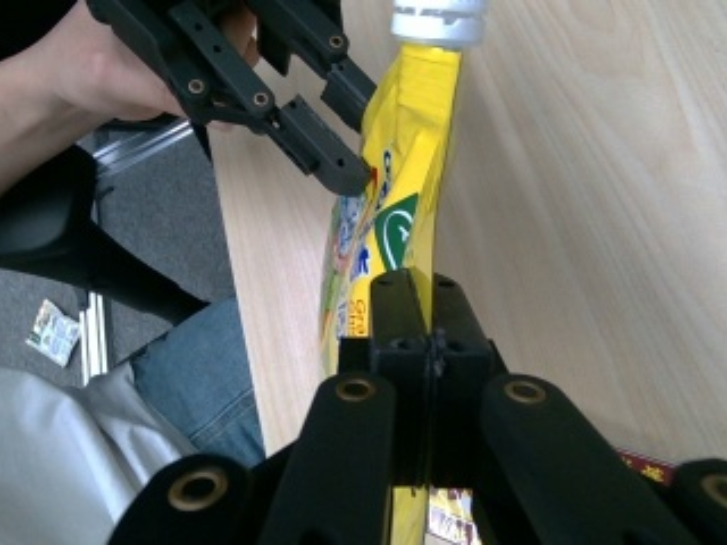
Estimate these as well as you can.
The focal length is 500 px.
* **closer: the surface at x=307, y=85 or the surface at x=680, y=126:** surface at x=680, y=126
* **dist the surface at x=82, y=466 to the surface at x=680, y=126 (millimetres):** 425
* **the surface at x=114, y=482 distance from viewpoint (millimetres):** 345
